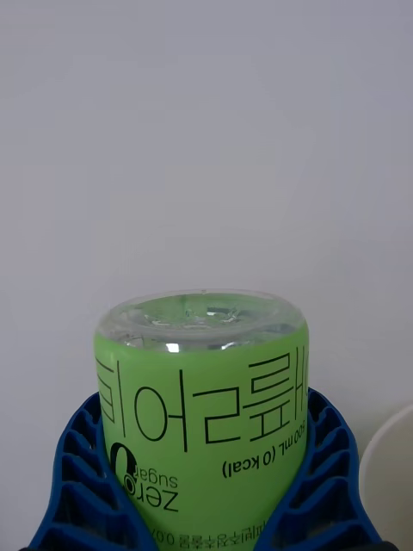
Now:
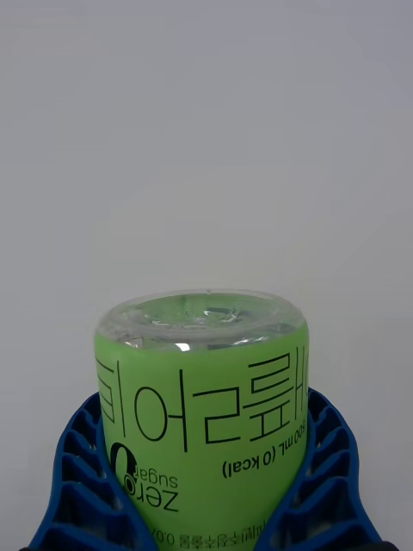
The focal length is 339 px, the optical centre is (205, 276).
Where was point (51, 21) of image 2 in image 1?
out of view
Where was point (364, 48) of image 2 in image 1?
out of view
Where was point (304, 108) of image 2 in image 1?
out of view
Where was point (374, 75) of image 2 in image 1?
out of view
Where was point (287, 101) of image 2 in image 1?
out of view
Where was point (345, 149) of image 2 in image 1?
out of view
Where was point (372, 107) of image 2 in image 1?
out of view
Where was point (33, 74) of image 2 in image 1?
out of view
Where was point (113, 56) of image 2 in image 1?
out of view
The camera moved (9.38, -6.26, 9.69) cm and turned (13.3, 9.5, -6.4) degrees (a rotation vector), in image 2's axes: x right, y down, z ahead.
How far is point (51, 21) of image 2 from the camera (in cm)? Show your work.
Match in image 1: out of view, so can't triangulate
Depth: about 33.7 cm
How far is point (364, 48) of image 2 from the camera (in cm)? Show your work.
Match in image 1: out of view, so can't triangulate
Depth: about 30.5 cm
